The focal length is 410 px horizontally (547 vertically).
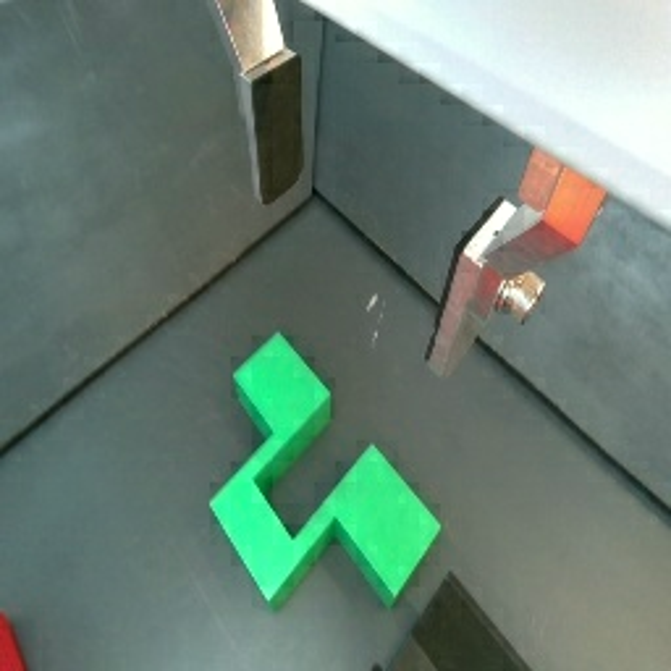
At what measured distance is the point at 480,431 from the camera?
319mm

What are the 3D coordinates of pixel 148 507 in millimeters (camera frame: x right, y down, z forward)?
(-128, 91, 292)

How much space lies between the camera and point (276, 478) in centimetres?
29.8

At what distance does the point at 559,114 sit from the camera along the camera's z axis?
0.211 ft

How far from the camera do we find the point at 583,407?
310 millimetres

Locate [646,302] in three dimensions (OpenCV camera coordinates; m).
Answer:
(0.228, -0.019, 0.291)

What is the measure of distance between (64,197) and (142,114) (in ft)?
0.27

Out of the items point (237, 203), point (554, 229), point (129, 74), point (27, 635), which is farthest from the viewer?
point (237, 203)

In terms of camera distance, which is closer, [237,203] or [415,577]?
[415,577]

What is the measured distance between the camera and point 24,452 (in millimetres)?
311

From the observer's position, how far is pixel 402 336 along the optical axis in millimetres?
360

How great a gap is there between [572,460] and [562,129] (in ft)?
0.98

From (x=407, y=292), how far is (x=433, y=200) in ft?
0.22

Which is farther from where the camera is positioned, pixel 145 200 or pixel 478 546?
pixel 145 200

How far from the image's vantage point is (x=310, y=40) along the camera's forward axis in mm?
423

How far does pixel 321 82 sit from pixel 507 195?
214 mm

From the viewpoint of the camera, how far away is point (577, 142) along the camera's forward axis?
0.210ft

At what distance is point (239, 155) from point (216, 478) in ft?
0.74

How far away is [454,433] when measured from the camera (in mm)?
318

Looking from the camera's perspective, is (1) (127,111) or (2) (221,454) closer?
(2) (221,454)

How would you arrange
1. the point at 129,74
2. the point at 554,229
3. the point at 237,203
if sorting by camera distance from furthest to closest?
1. the point at 237,203
2. the point at 129,74
3. the point at 554,229

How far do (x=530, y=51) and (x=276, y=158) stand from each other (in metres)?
0.12

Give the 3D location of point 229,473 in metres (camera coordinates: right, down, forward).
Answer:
(-0.073, 0.075, 0.303)
